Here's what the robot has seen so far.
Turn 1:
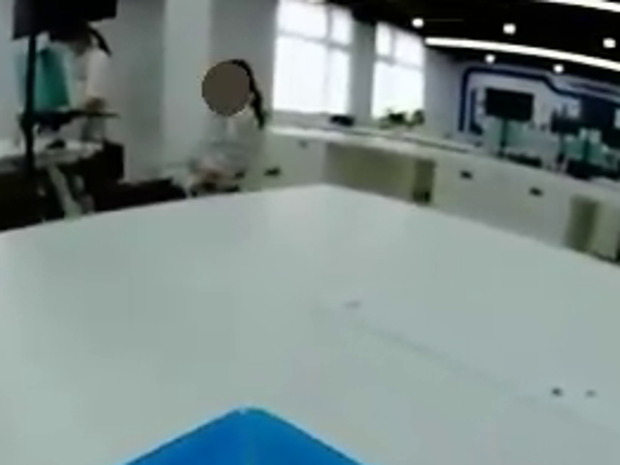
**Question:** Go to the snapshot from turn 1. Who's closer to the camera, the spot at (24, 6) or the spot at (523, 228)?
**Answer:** The spot at (24, 6).

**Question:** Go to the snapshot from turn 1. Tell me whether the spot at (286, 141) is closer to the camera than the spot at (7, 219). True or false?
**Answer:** False.

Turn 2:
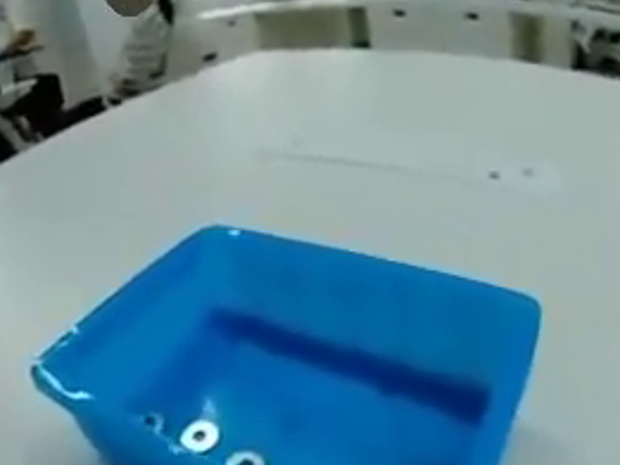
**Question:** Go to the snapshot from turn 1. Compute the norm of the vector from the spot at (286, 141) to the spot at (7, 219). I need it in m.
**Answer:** Approx. 1.92 m.

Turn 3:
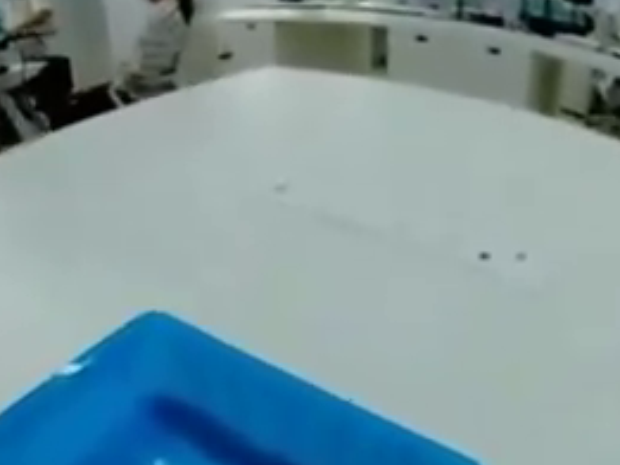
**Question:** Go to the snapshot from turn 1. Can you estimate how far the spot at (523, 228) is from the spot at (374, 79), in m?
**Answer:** Approx. 4.15 m.

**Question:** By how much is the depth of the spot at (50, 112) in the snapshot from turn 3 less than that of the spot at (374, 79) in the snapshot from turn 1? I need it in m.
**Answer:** 3.88 m.

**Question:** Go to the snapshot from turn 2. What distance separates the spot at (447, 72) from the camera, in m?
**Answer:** Approx. 0.75 m.

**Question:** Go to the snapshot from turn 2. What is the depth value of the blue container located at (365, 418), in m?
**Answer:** Approx. 0.20 m.

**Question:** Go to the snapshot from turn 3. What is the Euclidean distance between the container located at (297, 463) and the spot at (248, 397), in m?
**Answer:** Approx. 0.04 m.

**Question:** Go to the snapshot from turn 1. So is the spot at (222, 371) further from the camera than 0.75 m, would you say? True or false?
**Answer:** False.

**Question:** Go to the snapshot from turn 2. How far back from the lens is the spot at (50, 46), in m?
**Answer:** Approx. 4.09 m.

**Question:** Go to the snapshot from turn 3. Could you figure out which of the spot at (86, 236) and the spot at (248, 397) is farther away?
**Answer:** The spot at (86, 236).

